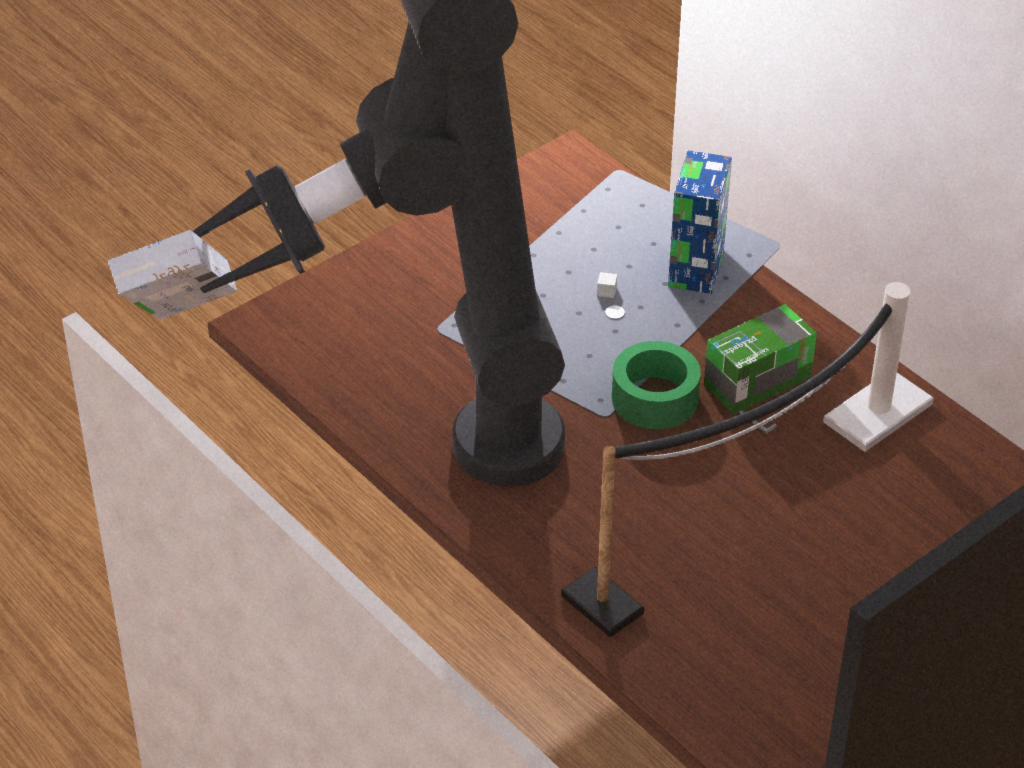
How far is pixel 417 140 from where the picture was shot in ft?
7.968

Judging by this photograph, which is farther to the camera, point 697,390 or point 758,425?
point 697,390

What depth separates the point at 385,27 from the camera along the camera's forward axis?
4908mm

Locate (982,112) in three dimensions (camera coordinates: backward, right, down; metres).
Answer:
(-2.937, 0.596, -0.344)

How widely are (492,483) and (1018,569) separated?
73.2 cm

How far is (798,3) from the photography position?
122.82 inches

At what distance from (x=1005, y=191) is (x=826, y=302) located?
18.12 inches

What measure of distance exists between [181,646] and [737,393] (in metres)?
0.812

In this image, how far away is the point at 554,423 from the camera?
9.240ft

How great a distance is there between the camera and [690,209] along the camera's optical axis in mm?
2948

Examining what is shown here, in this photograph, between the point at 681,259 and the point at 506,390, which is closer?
the point at 506,390

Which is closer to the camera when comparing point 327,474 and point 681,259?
point 681,259

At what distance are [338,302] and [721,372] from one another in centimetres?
52.0

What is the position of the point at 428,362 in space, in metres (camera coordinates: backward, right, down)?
(-2.944, -0.106, -0.027)

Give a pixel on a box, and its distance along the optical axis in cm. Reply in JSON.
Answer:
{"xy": [170, 275], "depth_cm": 242.0}

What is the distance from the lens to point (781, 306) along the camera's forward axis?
9.531 feet

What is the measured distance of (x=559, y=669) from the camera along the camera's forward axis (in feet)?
12.014

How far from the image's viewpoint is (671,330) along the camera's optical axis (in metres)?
2.986
